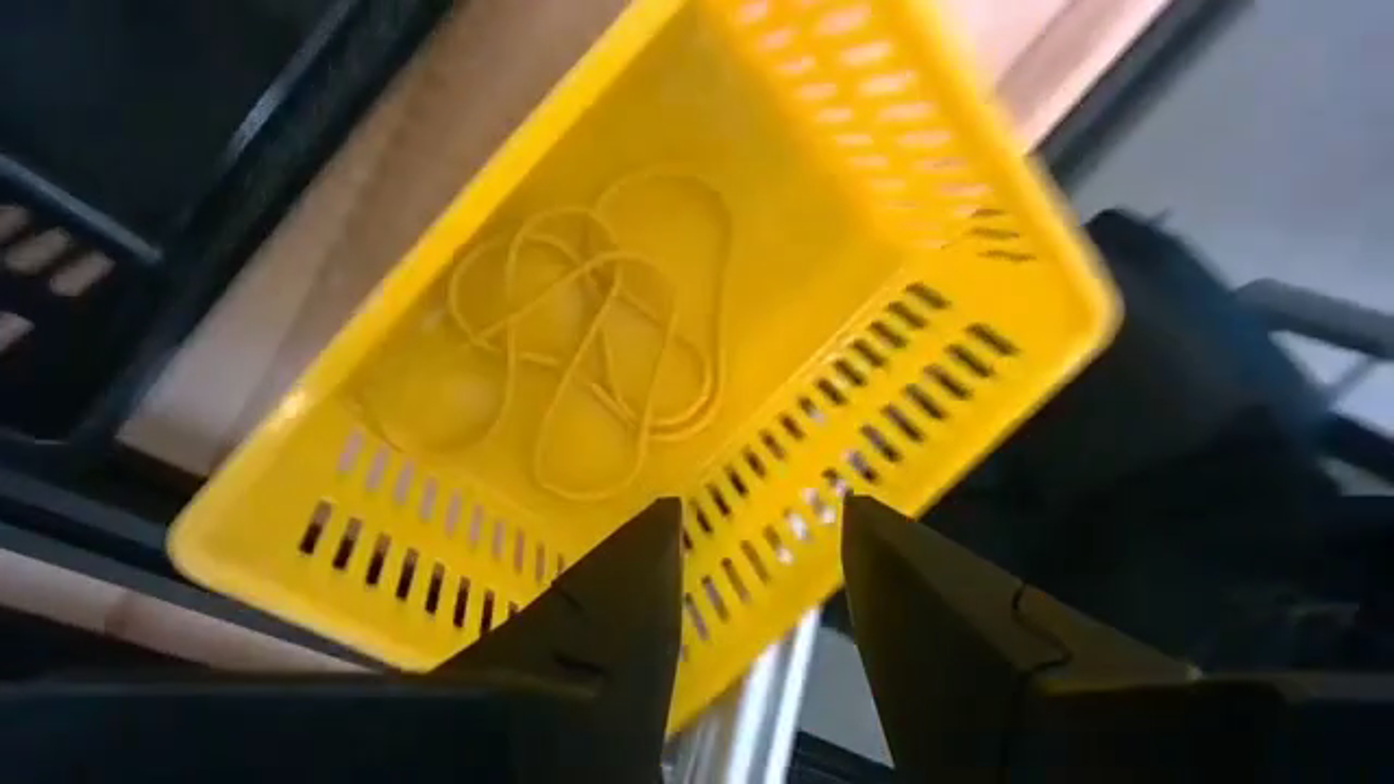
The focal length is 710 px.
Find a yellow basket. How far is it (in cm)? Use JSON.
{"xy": [748, 297], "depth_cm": 18.4}
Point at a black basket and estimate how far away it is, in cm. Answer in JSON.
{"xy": [181, 105], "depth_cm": 13.5}
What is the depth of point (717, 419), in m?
0.198
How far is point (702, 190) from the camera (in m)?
0.168
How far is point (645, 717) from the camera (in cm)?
7.2
